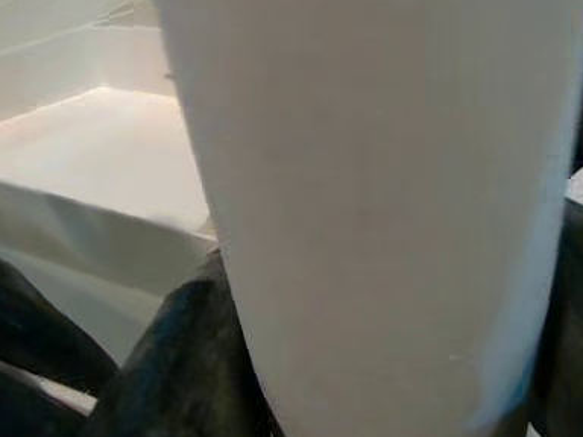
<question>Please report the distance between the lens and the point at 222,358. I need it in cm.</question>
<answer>6.2 centimeters</answer>
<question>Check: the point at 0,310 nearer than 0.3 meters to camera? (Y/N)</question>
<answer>Y</answer>
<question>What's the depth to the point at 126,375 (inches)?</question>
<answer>2.4 inches</answer>
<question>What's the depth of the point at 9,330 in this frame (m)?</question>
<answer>0.146 meters</answer>
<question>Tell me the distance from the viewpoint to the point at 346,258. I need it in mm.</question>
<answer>54 millimeters</answer>
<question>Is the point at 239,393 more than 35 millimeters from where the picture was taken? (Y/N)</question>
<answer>Y</answer>
